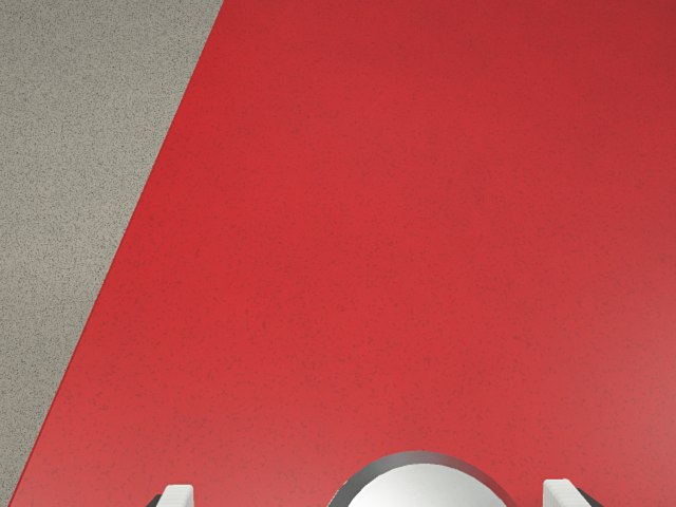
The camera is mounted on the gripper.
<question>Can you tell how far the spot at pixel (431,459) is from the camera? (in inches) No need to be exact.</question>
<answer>Roughly 5 inches.</answer>
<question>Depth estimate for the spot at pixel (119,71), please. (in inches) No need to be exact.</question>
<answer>Roughly 58 inches.</answer>
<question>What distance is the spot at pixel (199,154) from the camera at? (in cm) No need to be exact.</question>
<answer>Roughly 36 centimetres.</answer>
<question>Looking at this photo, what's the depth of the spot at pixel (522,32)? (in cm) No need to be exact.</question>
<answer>Roughly 46 centimetres.</answer>
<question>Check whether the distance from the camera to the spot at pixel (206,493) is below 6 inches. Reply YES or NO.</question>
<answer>NO.</answer>
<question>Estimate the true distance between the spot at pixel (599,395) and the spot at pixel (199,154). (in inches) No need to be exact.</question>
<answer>Roughly 10 inches.</answer>
